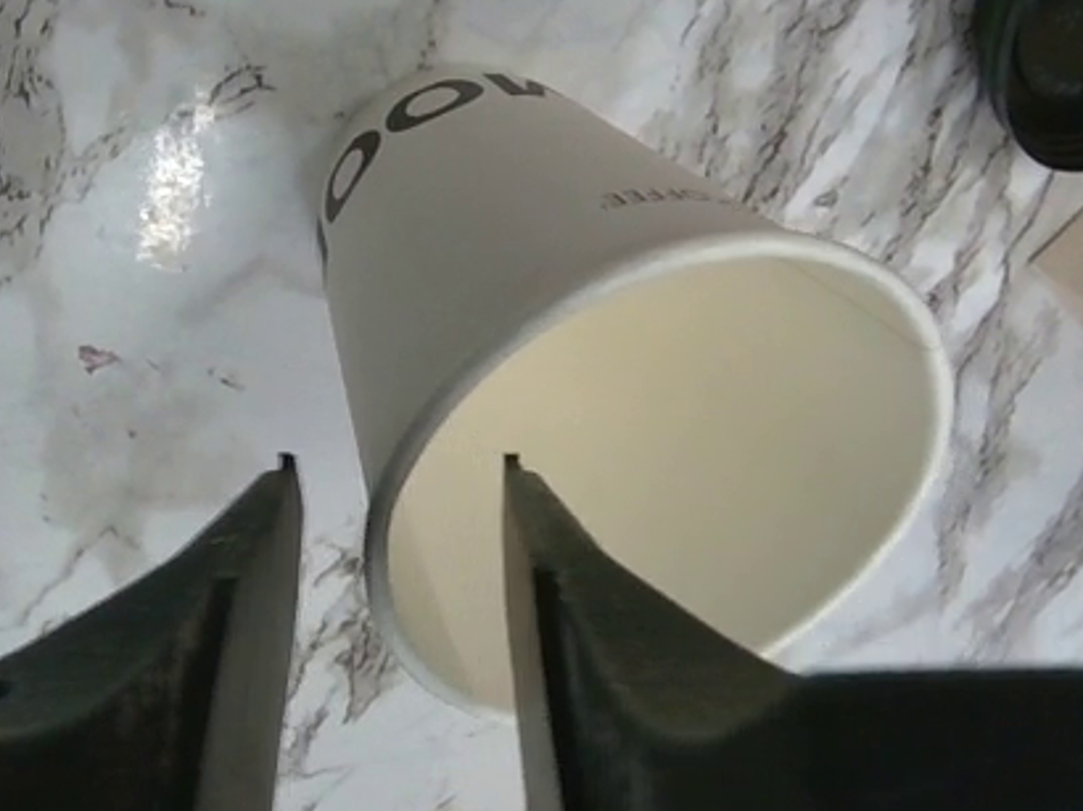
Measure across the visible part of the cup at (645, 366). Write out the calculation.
Actual size ≈ 8.1 cm
Edges: (353, 407), (934, 327)
Apparent size = √((934 - 353)² + (407 - 327)²) = 586 px
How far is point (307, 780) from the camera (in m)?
0.333
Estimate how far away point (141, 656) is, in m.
0.081
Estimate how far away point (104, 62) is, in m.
0.198
